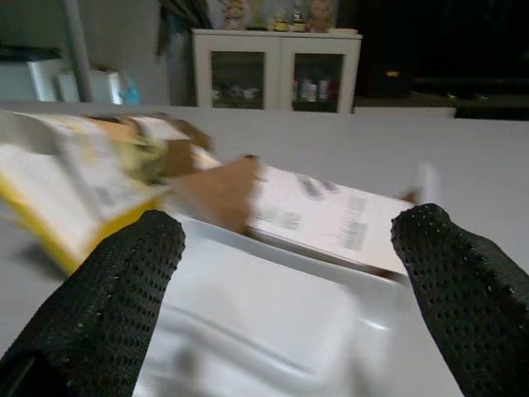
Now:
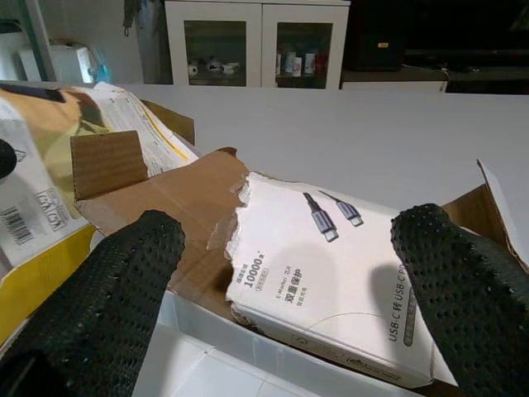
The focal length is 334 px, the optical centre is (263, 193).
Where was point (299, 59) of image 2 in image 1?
[314, 86]
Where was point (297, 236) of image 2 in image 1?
[298, 201]
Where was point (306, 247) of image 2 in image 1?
[303, 208]
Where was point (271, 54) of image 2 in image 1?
[288, 81]
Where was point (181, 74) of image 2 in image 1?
[205, 98]
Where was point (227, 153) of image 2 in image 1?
[248, 159]
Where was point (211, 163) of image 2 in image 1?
[236, 165]
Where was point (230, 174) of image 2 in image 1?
[250, 172]
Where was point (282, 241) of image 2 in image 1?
[289, 204]
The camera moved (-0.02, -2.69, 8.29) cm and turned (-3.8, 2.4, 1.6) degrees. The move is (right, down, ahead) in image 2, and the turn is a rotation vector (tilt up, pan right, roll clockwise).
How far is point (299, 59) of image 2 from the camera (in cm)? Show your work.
Same point in image 1: (314, 86)
Lens distortion: small
With the camera's turn undone = (314, 86) rotated by (3.8, -2.4, -1.6) degrees = (297, 60)
Disparity in x = 297 - 299 = -2 px, too small to triangulate
Depth ≈ 135.0 cm
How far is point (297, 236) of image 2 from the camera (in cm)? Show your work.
Same point in image 1: (298, 201)
Lens distortion: small
With the camera's turn undone = (298, 201) rotated by (3.8, -2.4, -1.6) degrees = (284, 178)
Disparity in y = 178 - 236 = -58 px
Pixels from centre = 178 - 193 = -15 px
Depth = (focal length · move down - pixels from centre · move ahead) / disparity = (334 · (-2.69) - (-15) · 8.29) / (-58) = (-898.46 - (-124.35)) / (-58) = -774.11 / (-58) = 13.3 cm
